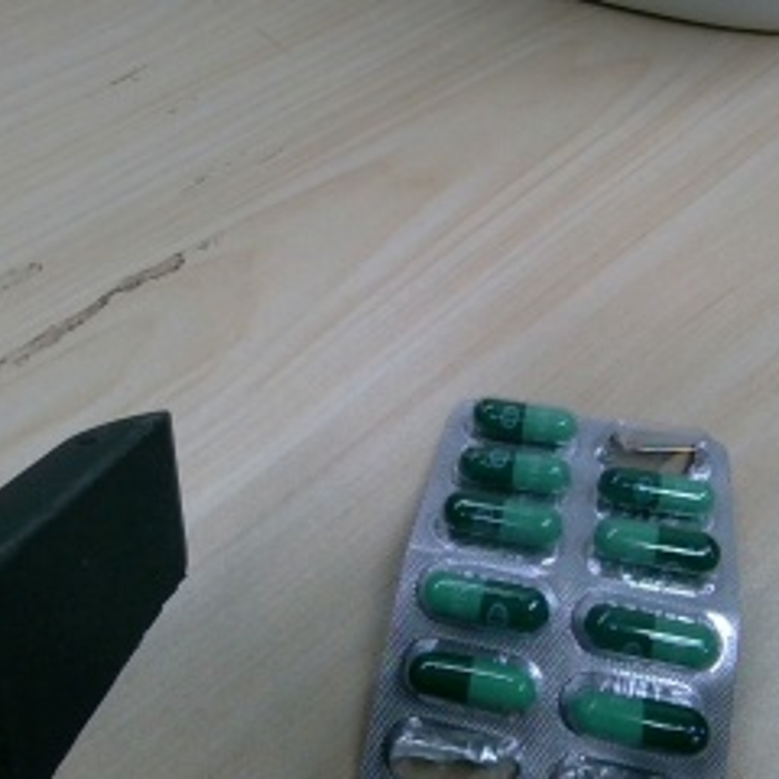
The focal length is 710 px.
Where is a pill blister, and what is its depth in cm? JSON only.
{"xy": [559, 667], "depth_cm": 12.1}
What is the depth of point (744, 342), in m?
0.163
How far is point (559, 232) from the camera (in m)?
0.182
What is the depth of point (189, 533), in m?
0.145
